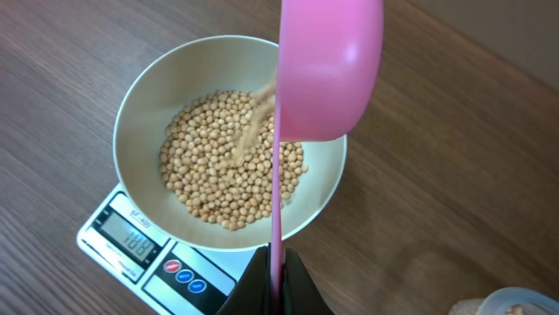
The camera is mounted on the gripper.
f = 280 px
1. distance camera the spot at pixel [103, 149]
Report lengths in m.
0.297 metres
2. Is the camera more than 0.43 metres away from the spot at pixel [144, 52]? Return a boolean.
false
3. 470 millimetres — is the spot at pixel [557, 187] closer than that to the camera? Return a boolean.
true
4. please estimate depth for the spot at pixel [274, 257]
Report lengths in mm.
77 millimetres
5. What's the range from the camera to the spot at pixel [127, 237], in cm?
25.6 centimetres
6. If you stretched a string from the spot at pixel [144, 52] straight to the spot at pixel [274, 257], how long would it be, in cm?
34.0 centimetres
